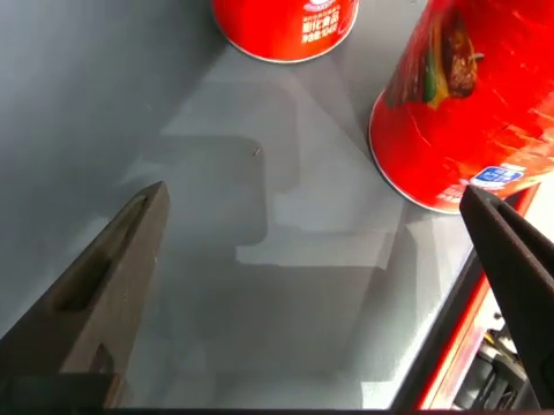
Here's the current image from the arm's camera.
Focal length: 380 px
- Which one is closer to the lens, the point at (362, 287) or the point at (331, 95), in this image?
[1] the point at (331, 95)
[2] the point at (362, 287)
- 2
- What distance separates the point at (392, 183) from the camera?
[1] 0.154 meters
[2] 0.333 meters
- 1
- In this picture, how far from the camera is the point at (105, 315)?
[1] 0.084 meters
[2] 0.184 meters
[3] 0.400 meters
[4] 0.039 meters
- 1
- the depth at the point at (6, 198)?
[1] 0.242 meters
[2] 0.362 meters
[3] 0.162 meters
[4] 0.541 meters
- 3
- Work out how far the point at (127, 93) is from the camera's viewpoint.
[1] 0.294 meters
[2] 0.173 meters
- 2
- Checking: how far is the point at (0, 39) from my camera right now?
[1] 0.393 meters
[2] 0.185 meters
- 2
